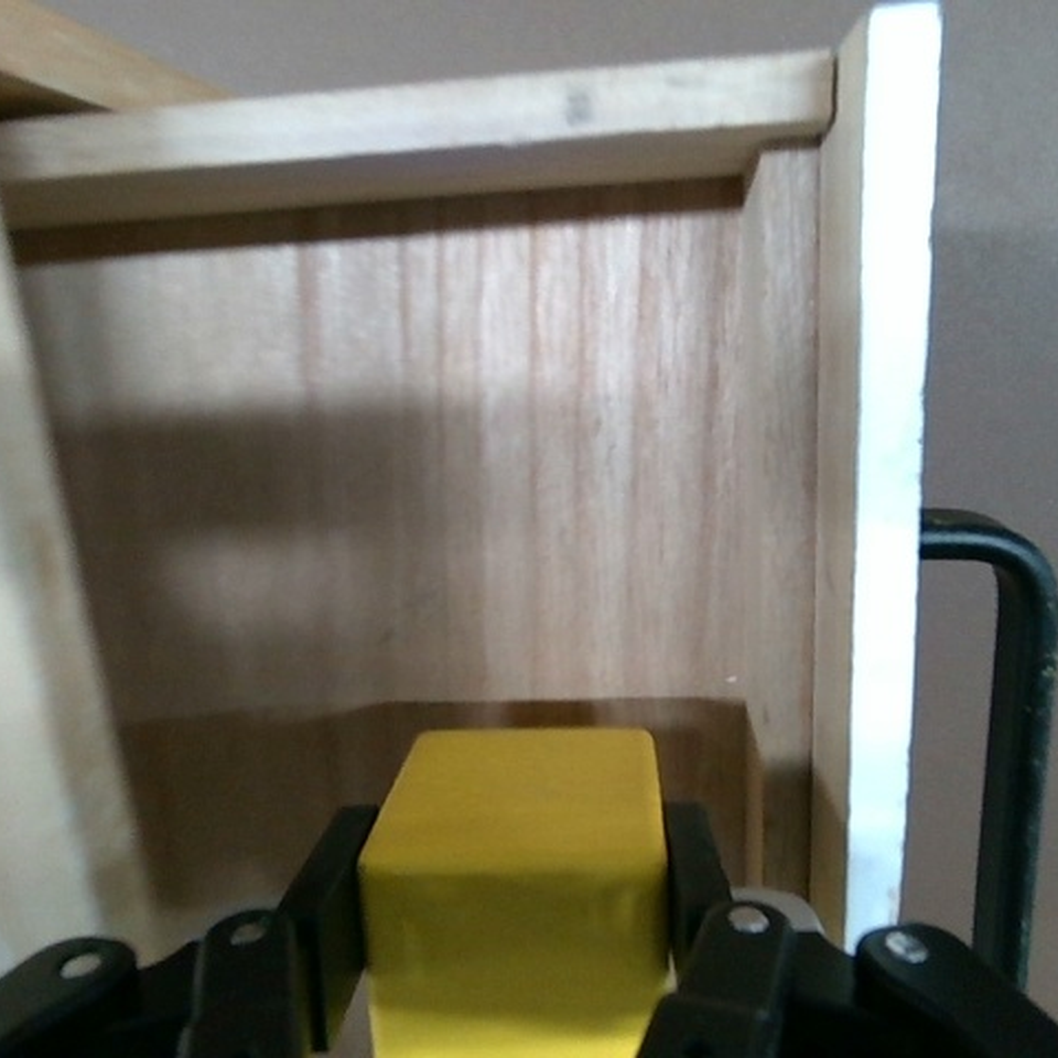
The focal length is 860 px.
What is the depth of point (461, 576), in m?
0.154
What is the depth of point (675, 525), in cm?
14.9
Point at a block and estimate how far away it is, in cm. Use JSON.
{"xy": [514, 860], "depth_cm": 11.7}
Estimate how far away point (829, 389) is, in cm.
12.2
